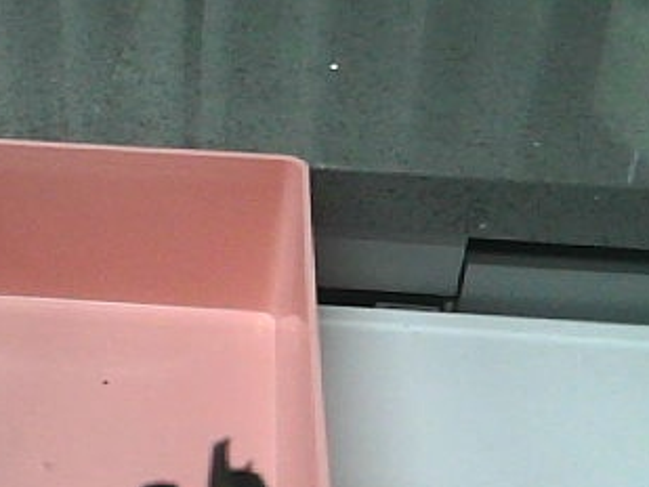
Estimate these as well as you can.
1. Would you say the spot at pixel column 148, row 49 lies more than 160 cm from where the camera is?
No
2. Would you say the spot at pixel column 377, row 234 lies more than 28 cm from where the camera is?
Yes
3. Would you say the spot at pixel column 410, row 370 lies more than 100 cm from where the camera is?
No
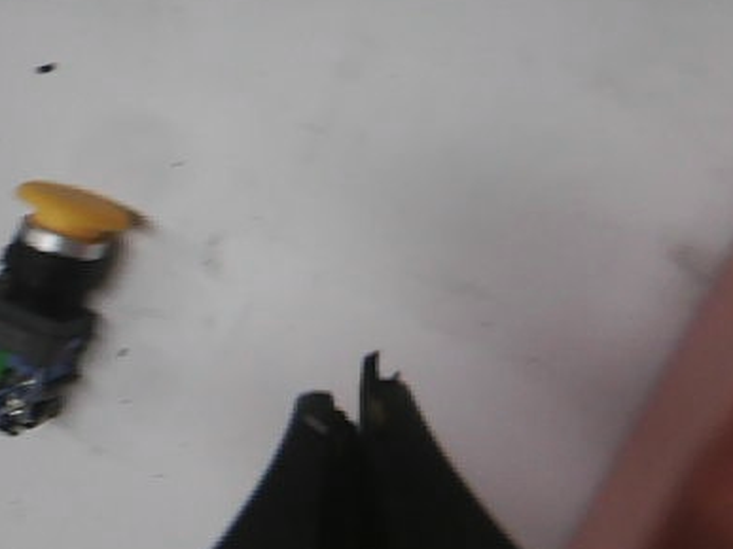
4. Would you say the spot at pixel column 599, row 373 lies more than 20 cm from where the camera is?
Yes
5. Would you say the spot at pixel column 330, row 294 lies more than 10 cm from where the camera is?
Yes
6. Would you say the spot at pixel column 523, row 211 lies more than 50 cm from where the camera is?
No
